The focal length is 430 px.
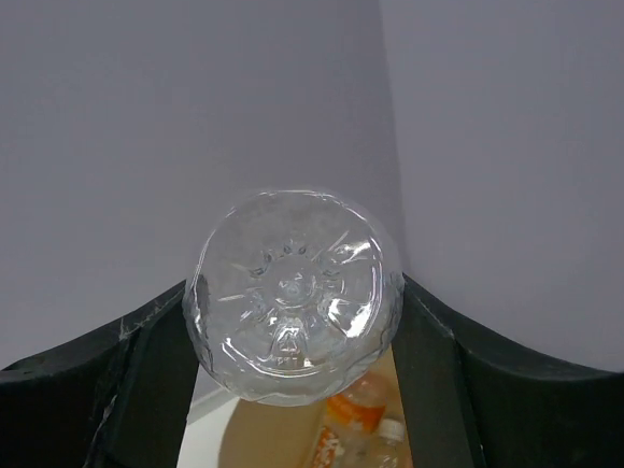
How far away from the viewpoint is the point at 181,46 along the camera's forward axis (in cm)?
43.5

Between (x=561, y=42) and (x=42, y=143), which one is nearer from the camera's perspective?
(x=561, y=42)

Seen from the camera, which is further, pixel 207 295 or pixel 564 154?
pixel 564 154

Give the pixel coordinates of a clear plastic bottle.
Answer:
(289, 291)

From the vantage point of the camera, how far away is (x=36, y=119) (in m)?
0.409

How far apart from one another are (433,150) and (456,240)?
141mm

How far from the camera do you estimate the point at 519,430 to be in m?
0.056

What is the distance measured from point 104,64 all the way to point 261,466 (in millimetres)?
420

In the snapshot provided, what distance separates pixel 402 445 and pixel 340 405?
9.7cm

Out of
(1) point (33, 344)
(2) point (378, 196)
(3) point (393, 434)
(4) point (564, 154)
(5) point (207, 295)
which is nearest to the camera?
(5) point (207, 295)

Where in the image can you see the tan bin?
(251, 440)

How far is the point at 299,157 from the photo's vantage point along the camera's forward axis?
565 millimetres

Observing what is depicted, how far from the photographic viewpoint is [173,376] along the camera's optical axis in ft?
0.364

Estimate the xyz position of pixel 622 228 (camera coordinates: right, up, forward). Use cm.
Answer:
(27.3, 0.5, 37.0)

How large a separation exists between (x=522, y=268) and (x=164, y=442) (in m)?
0.507

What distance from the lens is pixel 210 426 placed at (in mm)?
665

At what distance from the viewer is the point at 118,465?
8.1 cm

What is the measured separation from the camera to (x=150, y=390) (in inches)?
3.77

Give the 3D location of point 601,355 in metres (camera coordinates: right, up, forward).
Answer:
(0.317, -0.133, 0.462)
